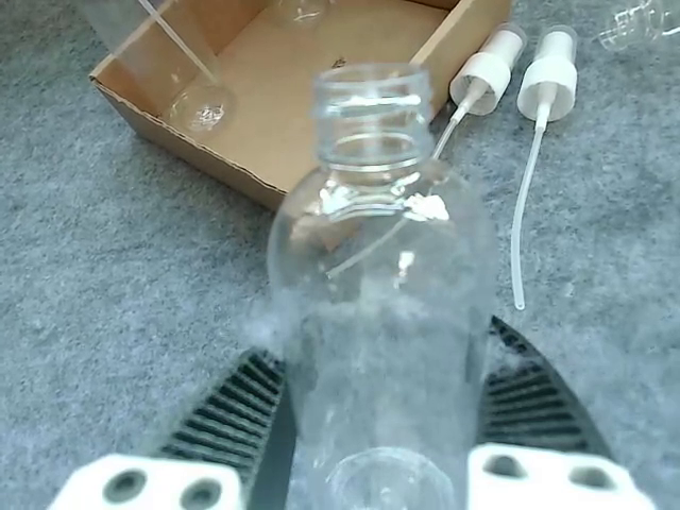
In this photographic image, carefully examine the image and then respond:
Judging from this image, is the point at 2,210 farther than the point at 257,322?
Yes

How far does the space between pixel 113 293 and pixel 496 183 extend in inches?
7.20

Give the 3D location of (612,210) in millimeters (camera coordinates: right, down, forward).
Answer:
(107, -17, 189)

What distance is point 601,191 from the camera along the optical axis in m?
0.194

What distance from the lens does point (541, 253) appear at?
18.8cm

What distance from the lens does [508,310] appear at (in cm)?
18.1

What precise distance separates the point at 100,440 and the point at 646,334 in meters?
0.210

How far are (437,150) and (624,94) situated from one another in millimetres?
85

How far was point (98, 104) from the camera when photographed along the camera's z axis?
0.299m

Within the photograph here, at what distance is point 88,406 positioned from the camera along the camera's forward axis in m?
0.203

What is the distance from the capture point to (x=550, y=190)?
0.199m

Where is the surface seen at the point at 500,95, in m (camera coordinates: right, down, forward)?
(0.072, -0.071, 0.214)

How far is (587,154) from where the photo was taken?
20.3cm

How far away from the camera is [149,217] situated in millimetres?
245

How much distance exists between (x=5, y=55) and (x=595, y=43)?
1.290ft

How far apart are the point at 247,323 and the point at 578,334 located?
0.422 feet

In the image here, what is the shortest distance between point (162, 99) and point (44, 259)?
106 millimetres

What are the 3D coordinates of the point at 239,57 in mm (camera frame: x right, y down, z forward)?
(-59, -116, 284)

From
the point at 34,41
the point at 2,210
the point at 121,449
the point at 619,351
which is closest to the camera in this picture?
the point at 619,351

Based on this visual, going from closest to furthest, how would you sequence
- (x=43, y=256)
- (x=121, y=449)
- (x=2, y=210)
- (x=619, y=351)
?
(x=619, y=351) < (x=121, y=449) < (x=43, y=256) < (x=2, y=210)

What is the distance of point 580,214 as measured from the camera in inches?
7.54

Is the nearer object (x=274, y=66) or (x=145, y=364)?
(x=145, y=364)

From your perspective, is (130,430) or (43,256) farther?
(43,256)
